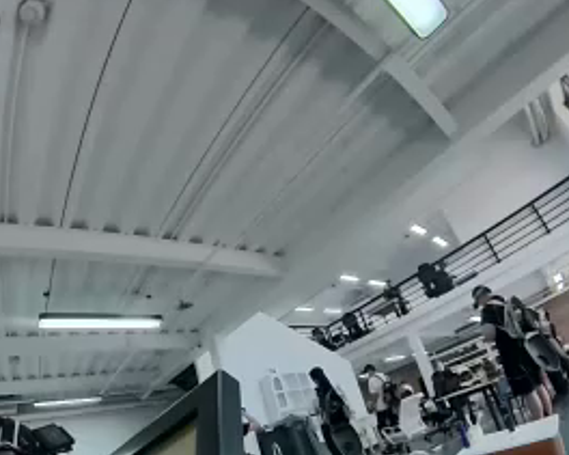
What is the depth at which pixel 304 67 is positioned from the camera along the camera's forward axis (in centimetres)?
175.7

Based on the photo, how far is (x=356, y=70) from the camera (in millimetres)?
1860

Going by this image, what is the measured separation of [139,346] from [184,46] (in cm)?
322.6

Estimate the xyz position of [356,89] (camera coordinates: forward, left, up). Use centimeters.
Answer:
(168.5, -36.0, 68.7)

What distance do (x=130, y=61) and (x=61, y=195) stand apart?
2.954 ft

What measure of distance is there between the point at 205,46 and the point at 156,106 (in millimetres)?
379

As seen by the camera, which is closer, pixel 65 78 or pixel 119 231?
pixel 65 78

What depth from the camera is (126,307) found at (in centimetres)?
295.0

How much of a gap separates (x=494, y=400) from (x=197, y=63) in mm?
3737

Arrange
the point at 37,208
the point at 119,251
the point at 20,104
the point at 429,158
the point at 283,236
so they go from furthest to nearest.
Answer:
the point at 283,236 > the point at 429,158 > the point at 119,251 > the point at 37,208 > the point at 20,104

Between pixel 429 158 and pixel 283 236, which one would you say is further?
pixel 283 236

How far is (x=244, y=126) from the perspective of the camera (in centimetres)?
191.8

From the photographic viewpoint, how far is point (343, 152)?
7.688ft

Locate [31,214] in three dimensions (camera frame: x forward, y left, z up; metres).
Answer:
(1.713, 1.540, 0.187)

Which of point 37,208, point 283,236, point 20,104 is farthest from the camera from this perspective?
point 283,236

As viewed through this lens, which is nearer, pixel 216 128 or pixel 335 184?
pixel 216 128

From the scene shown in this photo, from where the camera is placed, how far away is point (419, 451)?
11.020 feet

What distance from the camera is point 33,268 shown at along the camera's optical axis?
2.056 m

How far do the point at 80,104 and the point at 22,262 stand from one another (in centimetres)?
136.4

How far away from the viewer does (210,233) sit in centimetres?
256.7

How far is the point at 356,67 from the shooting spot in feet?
6.066

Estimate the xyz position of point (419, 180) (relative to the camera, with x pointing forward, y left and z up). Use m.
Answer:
(2.447, -0.969, 0.370)

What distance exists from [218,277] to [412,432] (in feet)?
9.761
